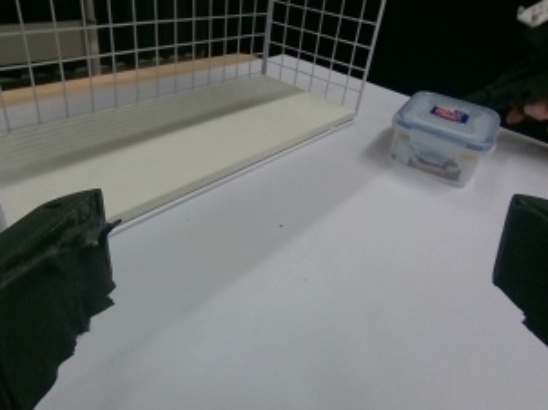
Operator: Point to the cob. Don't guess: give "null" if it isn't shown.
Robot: null
Operator: I'm wondering whether the box at pixel [445, 136] is less wide than 54 mm. Write 1 for yes and 0 for no. Don't guess: give "null" if it isn't shown.
Robot: 0
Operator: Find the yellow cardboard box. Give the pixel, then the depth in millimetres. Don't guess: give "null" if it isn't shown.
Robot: null
